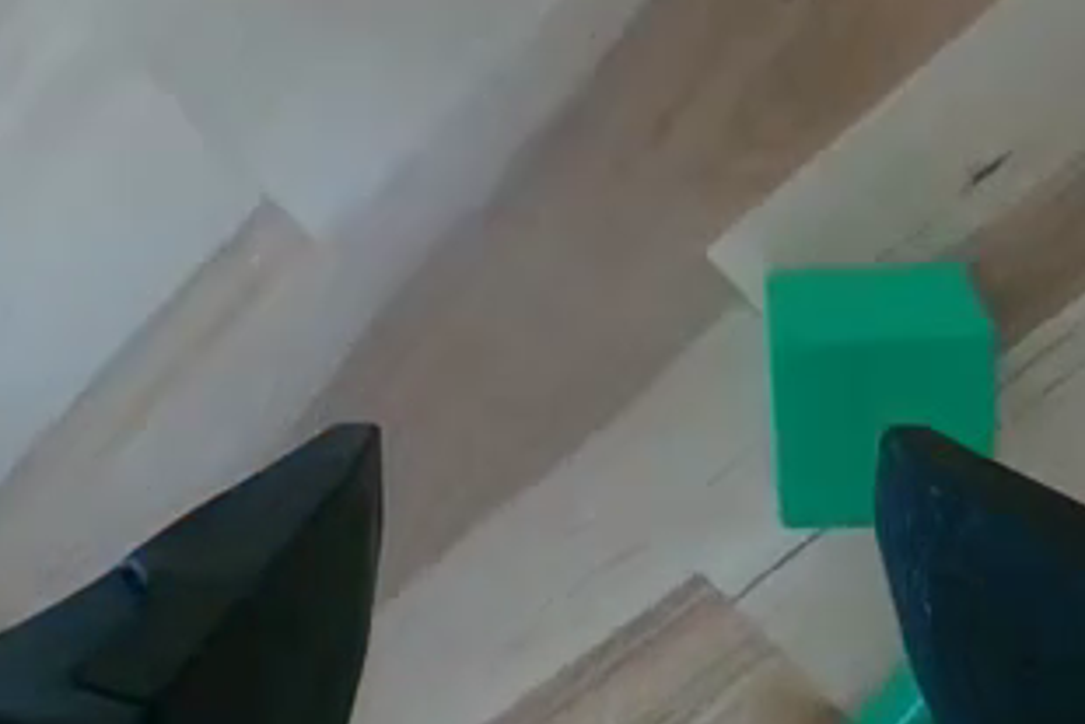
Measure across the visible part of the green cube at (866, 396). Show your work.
True size ≈ 3.1 cm
Edge pixels: (771, 401), (995, 390)
Size in the image = √((995 − 771)² + (401 − 390)²) = 224 px
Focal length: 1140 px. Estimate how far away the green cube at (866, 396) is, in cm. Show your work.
Depth = focal length × true size / size in the image = 1140 × 3.1 / 224 = 15.8 cm
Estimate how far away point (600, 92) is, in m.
0.181
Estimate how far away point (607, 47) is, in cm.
17.9
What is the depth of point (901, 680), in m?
0.199
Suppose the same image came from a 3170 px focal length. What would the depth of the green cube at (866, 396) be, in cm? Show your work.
Depth = focal length × true size / size in the image = 3170 × 3.1 / 224 = 43.9 cm
